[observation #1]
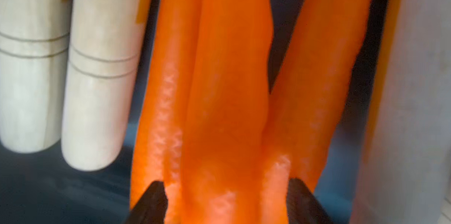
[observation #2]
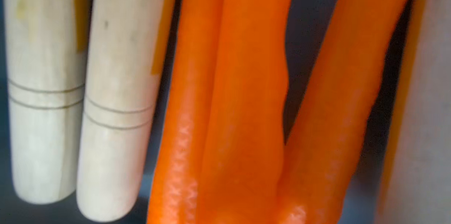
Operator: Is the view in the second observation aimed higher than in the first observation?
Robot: Yes.
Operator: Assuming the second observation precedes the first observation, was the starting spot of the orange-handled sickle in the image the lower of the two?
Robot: Yes.
